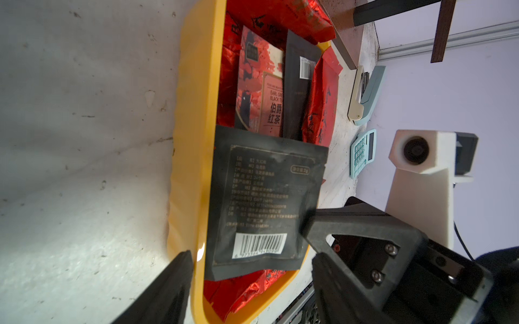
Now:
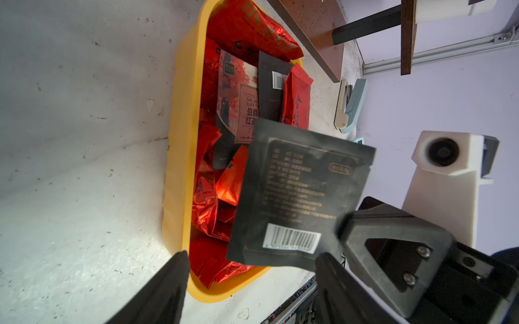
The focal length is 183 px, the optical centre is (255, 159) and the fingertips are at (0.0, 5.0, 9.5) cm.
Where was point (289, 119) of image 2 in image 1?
[317, 116]
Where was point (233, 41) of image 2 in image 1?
[253, 16]
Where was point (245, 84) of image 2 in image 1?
[270, 73]
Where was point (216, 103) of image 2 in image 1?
[236, 98]
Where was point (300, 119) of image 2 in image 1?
[328, 116]
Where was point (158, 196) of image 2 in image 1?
[162, 208]
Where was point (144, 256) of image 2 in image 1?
[147, 277]
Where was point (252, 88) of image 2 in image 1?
[276, 78]
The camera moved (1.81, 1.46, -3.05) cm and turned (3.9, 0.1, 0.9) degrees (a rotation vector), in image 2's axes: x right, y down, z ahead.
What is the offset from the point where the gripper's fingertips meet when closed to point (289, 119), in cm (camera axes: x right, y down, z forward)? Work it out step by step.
Match in image 1: (317, 116)
Lens distortion: small
Corrected for the turn = (317, 116) rotated by (-3.9, -0.1, -0.9) degrees = (315, 128)
Disparity in x = 315 - 289 = 26 px
Pixels from centre = 315 - 255 = 60 px
Depth = (focal length * move right - pixels from centre * move ahead) / disparity = (183 * 1.81 - 60 * (-3.05)) / 26 = (331.23 - (-183)) / 26 = 514.23 / 26 = 19.8 cm
Right of the camera: about 3.7 cm
Down from the camera: about -4.1 cm
From the fingertips = (right, down, depth) - fingertips = (3.7, -4.1, 19.8) - (0.0, 5.0, 9.5) = (3.7, -9.1, 10.3) cm
If I closed now, would that point be between the fingertips? no
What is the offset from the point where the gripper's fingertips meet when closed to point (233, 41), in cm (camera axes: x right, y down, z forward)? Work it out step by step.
Match in image 1: (253, 16)
Lens distortion: small
Corrected for the turn = (253, 16) rotated by (-3.9, -0.1, -0.9) degrees = (251, 35)
Disparity in x = 251 - 233 = 18 px
Pixels from centre = 251 - 255 = -4 px
Depth = (focal length * move right - pixels from centre * move ahead) / disparity = (183 * 1.81 - (-4) * (-3.05)) / 18 = (331.23 - 12.2) / 18 = 319.03 / 18 = 17.7 cm
Right of the camera: about -2.1 cm
Down from the camera: about -10.8 cm
From the fingertips = (right, down, depth) - fingertips = (-2.1, -10.8, 17.7) - (0.0, 5.0, 9.5) = (-2.1, -15.8, 8.2) cm
If I closed now, would that point be between the fingertips? no
